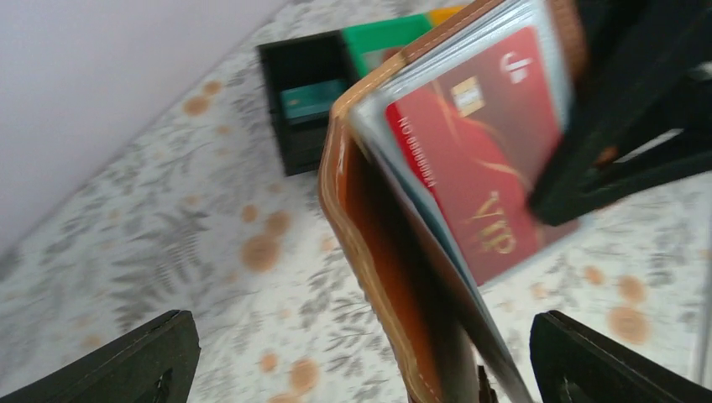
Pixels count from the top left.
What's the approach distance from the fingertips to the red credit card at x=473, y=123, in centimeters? About 4.6 cm, forward only.
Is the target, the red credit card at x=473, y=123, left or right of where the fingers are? Right, I think.
